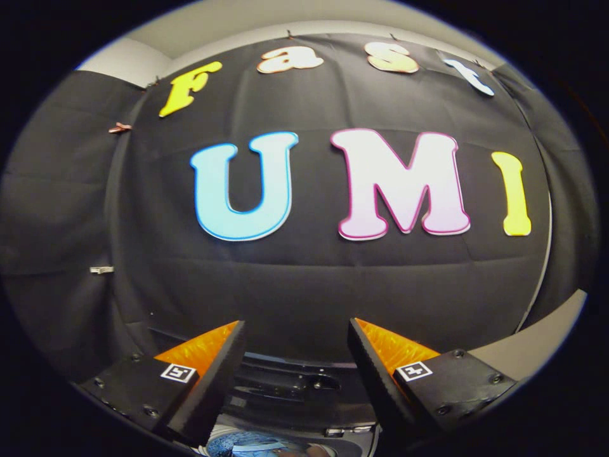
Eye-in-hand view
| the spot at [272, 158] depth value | 52.7 centimetres. |
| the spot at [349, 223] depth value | 49.5 centimetres. |
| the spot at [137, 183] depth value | 61.9 centimetres. |
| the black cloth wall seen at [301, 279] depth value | 51.4 centimetres. |
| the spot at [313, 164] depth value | 51.0 centimetres. |
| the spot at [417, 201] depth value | 46.6 centimetres. |
